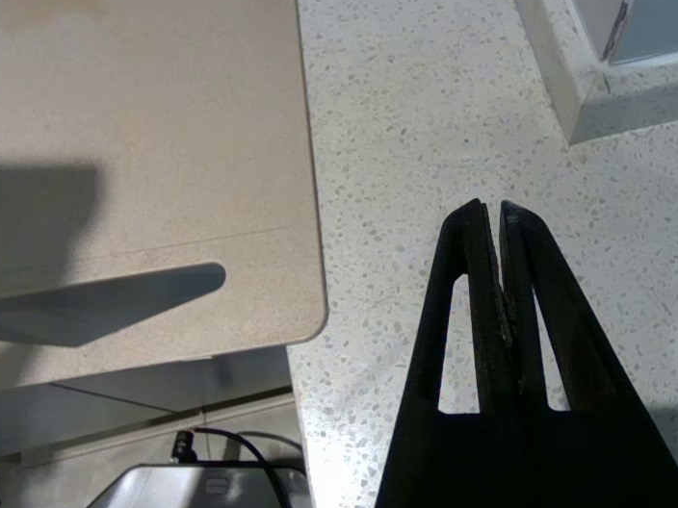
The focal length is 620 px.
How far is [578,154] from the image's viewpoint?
354 mm

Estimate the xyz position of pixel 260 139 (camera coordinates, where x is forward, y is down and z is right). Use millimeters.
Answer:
(389, -70, -46)

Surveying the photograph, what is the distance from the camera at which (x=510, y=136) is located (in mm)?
364

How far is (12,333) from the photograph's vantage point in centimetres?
37.6

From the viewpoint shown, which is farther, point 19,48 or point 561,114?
point 19,48

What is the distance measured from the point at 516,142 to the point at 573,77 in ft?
0.192

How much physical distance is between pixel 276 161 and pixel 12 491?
46.20 inches

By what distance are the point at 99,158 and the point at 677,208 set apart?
1.133 ft

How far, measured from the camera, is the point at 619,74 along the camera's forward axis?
1.013ft

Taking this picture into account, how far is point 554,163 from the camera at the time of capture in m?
0.354

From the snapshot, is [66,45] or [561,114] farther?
[66,45]

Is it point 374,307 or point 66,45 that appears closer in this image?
point 374,307

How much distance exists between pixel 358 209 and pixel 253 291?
75mm

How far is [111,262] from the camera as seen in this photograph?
379mm

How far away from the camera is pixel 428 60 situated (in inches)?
15.34

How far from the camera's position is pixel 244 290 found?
362 mm

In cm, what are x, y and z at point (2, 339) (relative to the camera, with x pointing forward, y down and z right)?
(37.6, 4.7, -18.3)
